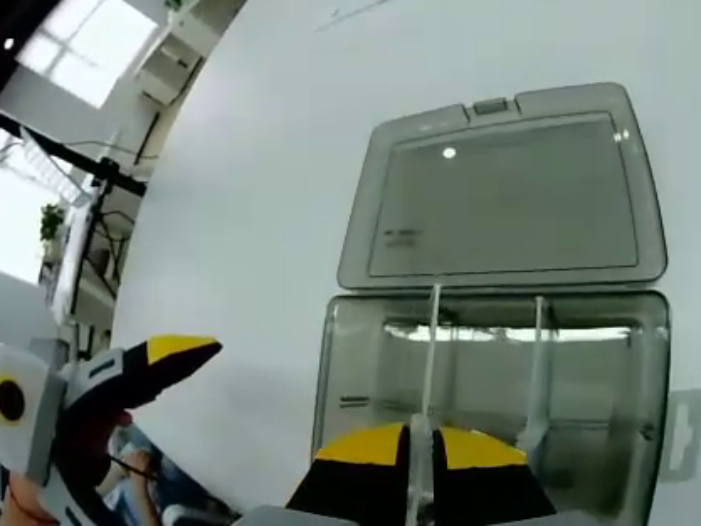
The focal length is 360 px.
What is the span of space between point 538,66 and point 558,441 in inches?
9.60

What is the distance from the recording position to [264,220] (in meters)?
0.330

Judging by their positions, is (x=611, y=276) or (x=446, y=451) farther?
(x=611, y=276)

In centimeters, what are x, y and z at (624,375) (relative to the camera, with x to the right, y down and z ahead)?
(12.6, 5.4, 12.4)

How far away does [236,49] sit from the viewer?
0.632m

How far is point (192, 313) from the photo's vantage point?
1.229 feet

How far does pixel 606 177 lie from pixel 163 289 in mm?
500

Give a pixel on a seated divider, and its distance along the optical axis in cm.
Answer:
(540,362), 15.1 cm

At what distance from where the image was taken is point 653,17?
0.148 metres

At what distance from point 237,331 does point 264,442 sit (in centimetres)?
10.2

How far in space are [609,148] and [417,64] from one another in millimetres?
194

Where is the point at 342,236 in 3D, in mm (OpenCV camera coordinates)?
(-6, -20, 261)

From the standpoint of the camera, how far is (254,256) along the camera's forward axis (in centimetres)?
32.4

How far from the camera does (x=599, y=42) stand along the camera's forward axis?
17.5 centimetres

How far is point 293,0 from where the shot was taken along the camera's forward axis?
1.827 ft

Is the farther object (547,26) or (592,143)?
(547,26)

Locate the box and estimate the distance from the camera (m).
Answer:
[326, 382], 0.177 m

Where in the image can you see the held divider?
(431, 362)

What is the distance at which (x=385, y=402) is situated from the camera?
0.654ft

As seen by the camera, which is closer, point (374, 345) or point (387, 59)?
point (374, 345)
